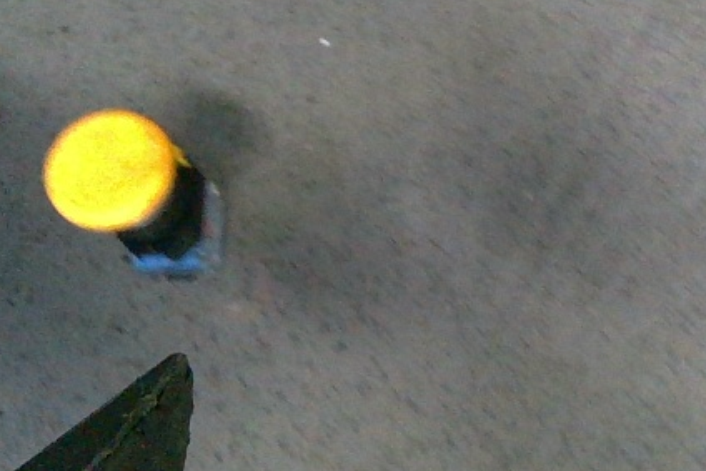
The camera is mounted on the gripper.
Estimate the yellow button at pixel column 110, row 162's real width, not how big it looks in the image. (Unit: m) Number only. 0.035
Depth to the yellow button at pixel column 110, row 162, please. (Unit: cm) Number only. 18.3
